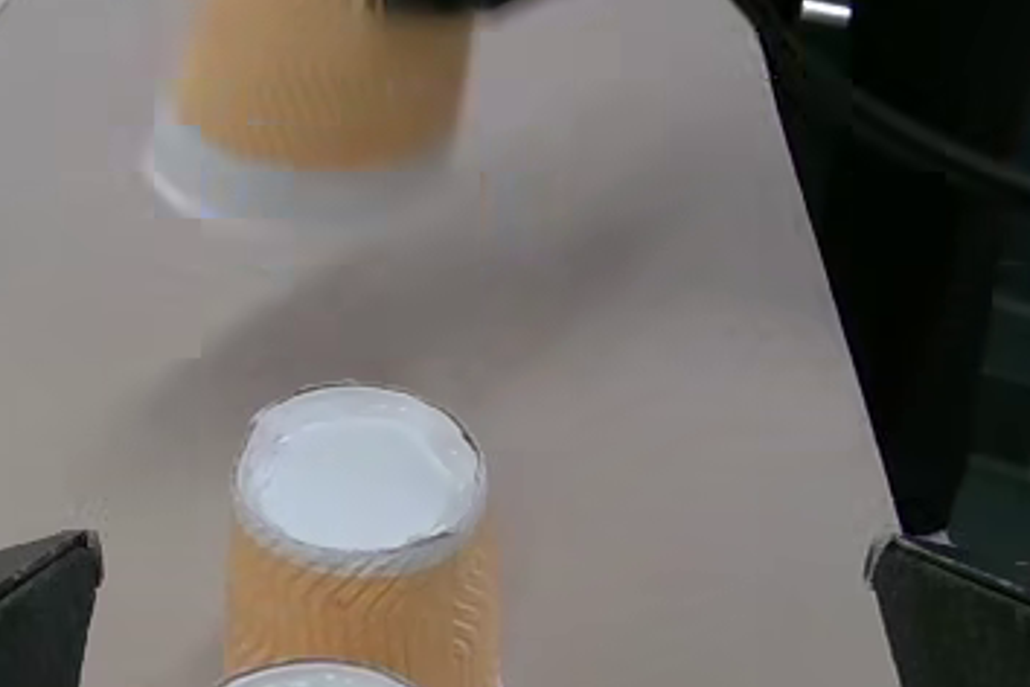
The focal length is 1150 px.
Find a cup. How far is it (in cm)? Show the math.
Location: (365, 554)
Edge pixels: (231, 567), (496, 579)
Apparent size = √((496 − 231)² + (579 − 567)²) = 265 px
Physical size ≈ 5.2 cm
Distance = focal length × physical size ÷ apparent size = 1150 × 5.2 ÷ 265 = 22.6 cm
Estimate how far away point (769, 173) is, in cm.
47.3
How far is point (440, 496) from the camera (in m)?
0.218
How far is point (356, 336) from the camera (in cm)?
38.8
